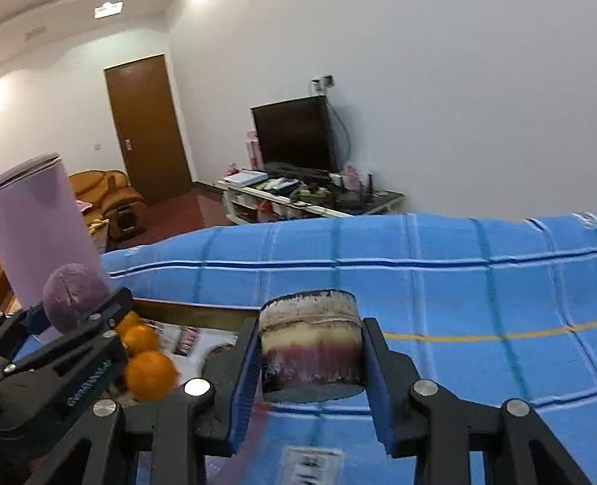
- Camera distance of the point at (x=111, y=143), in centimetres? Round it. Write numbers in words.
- Three hundred fifty-four centimetres.
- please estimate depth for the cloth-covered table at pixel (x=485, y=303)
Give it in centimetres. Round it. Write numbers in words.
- Twenty-six centimetres.
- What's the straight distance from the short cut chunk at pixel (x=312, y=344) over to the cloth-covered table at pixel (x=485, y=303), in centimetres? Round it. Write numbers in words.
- Twenty-three centimetres.
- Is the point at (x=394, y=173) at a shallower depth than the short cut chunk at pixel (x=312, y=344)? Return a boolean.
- False
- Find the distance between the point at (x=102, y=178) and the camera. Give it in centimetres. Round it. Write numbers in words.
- Three hundred twenty-two centimetres.
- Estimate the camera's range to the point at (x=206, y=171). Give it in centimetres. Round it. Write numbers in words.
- Three hundred eighty-six centimetres.
